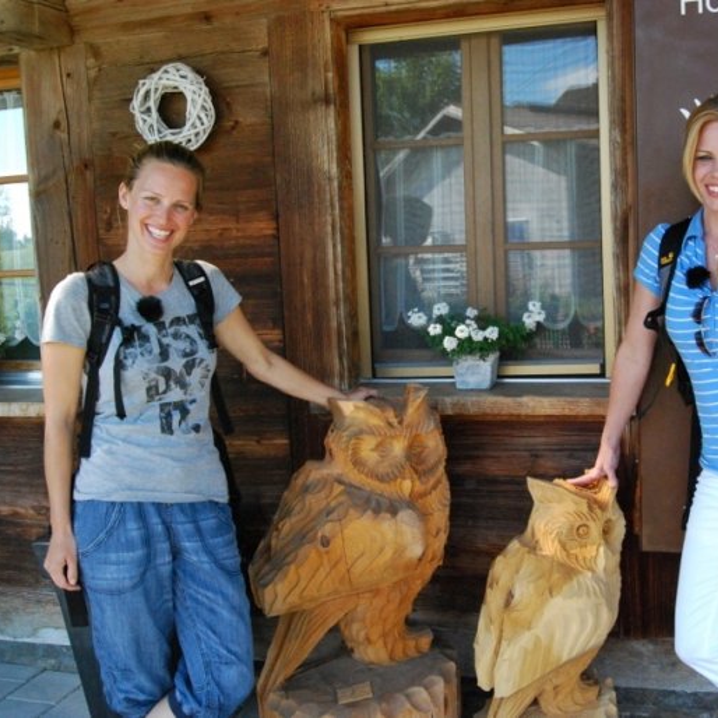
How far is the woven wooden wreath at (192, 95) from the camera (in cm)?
285.5
